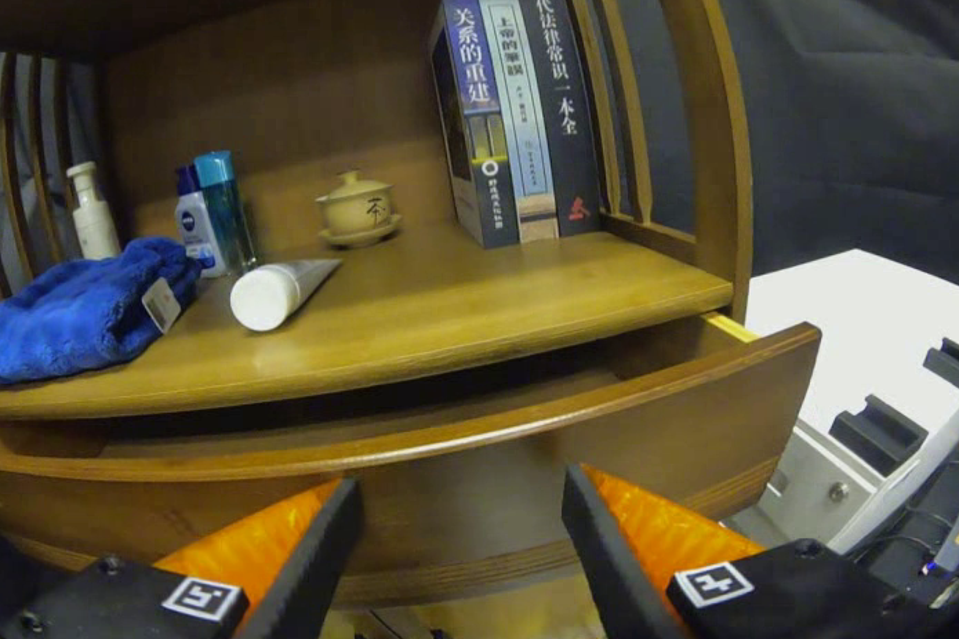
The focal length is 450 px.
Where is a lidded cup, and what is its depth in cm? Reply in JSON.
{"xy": [358, 206], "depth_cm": 43.9}
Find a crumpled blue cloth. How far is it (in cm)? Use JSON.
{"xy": [83, 312], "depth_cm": 22.2}
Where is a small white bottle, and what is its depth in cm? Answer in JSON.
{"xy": [91, 213], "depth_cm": 37.8}
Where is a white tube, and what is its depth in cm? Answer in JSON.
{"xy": [279, 290], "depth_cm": 25.3}
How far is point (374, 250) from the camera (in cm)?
44.4
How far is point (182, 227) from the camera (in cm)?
44.3
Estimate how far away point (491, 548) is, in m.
0.154
